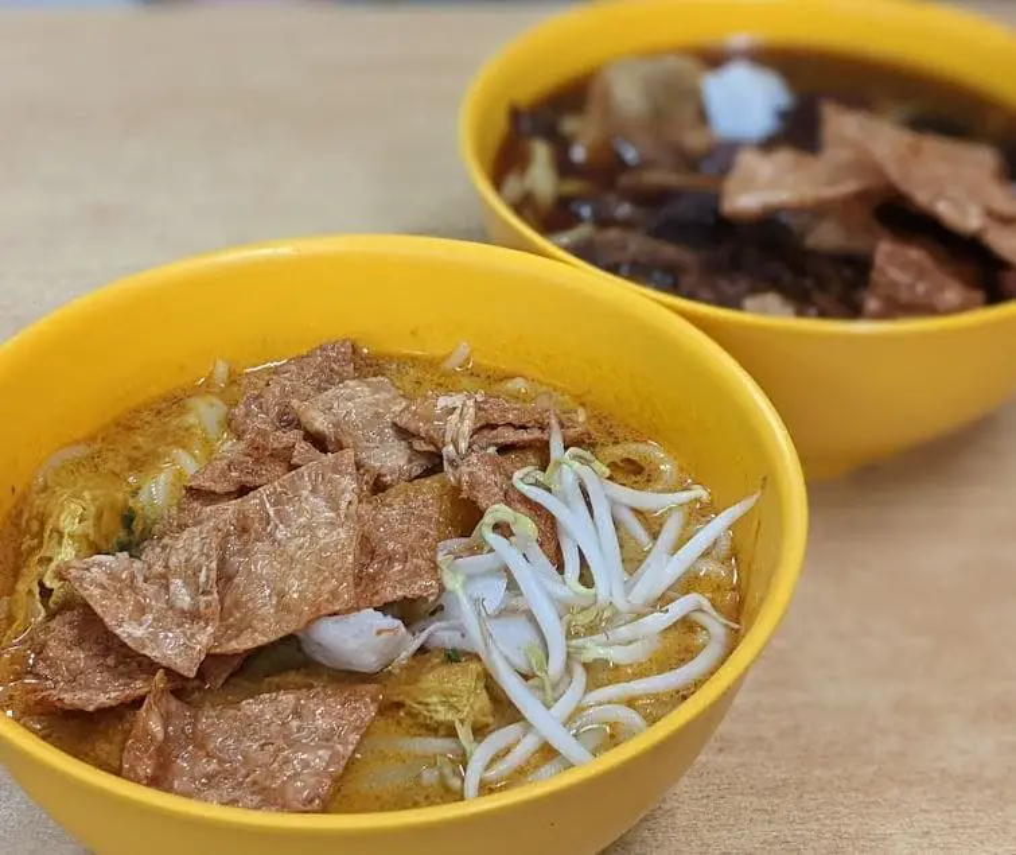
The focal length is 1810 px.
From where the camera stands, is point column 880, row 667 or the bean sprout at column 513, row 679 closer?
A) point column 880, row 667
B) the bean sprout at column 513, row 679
B

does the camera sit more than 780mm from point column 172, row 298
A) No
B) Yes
A

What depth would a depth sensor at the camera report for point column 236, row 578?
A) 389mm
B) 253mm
A

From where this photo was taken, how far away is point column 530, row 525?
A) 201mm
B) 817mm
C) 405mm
C

